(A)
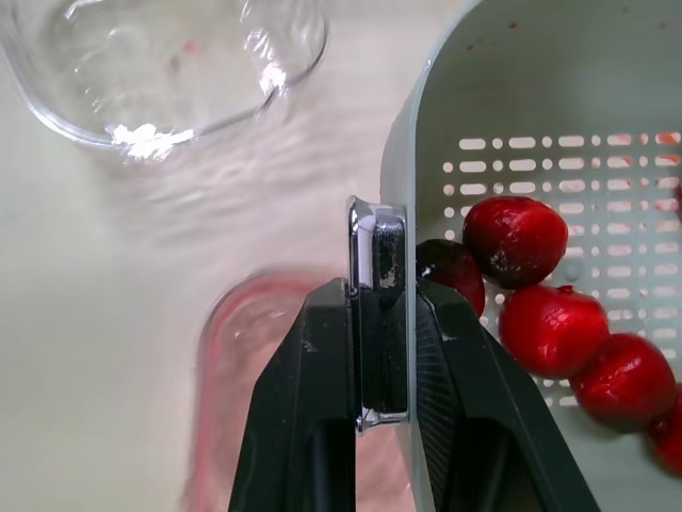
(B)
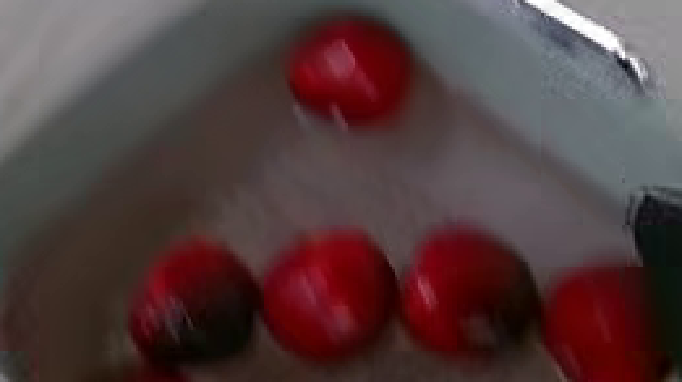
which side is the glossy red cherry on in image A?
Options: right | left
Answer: right
